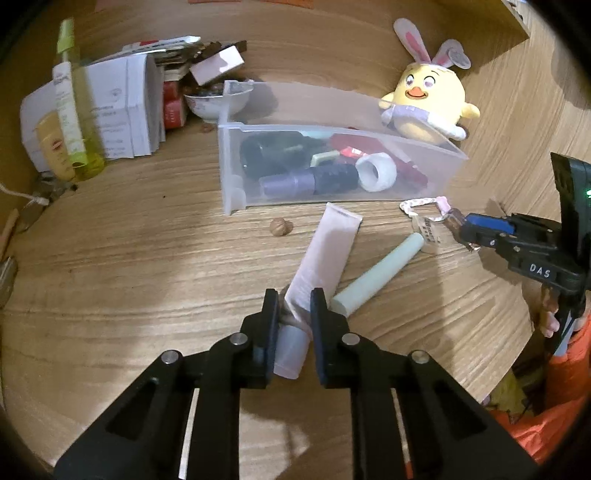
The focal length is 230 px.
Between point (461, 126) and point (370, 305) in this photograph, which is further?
point (461, 126)

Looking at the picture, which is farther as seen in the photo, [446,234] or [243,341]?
[446,234]

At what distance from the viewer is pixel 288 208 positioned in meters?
0.196

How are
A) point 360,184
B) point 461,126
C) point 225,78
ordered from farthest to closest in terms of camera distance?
1. point 461,126
2. point 225,78
3. point 360,184

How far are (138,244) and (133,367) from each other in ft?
0.312

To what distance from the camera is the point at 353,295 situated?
0.134 m

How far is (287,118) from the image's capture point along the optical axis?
10.87 inches

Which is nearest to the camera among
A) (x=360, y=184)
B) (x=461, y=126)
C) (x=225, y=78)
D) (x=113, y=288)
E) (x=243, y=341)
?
(x=243, y=341)

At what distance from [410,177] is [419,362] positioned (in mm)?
193

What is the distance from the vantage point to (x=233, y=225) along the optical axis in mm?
175

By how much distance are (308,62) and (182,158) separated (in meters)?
0.289

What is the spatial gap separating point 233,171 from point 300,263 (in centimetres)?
8.1

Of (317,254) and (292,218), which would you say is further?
(292,218)

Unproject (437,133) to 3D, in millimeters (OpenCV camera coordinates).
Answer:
(181, -135, 227)

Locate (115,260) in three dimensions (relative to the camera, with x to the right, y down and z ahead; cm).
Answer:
(-13.9, 1.7, 13.4)

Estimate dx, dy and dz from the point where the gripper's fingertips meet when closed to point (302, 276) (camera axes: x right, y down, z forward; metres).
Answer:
(0.004, -0.012, 0.005)

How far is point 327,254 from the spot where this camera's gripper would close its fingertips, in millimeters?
39

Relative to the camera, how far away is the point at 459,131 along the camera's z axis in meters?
0.287

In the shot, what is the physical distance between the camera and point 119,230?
0.152m

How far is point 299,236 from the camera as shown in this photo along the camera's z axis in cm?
17.7

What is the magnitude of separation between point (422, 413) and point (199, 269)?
0.483 ft

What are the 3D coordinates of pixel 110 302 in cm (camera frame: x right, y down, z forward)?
(-12.7, 4.4, 11.3)

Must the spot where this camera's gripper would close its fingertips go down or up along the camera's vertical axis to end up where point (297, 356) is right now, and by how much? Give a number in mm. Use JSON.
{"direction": "down", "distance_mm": 28}

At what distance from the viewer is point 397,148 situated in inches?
6.63

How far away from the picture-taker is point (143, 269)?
0.445 ft

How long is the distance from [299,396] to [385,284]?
0.094m

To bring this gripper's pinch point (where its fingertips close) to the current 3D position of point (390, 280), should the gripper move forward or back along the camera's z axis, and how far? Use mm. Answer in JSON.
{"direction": "forward", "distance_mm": 30}
